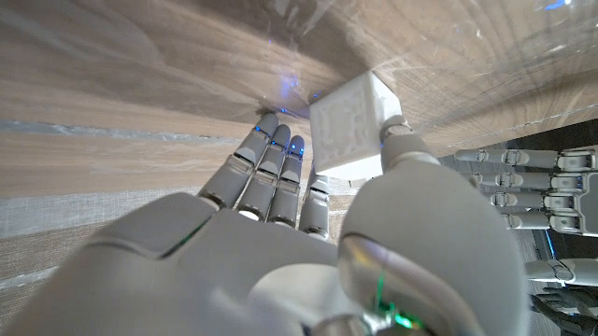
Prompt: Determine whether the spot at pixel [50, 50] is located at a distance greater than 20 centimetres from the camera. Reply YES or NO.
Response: NO

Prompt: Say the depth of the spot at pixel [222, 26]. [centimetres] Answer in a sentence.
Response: Seen from the camera, the spot at pixel [222, 26] lies at a depth of 8.8 centimetres.

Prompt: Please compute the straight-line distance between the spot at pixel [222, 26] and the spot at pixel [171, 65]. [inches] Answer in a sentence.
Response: The real-world distance between the spot at pixel [222, 26] and the spot at pixel [171, 65] is approximately 1.4 inches.

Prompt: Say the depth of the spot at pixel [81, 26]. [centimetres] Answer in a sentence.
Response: From where the picture was taken, the spot at pixel [81, 26] is about 7.9 centimetres away.

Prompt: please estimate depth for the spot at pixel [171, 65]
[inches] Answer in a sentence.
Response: In this image, the depth of the spot at pixel [171, 65] is roughly 4.1 inches.

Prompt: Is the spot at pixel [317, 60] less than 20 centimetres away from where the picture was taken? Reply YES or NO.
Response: YES

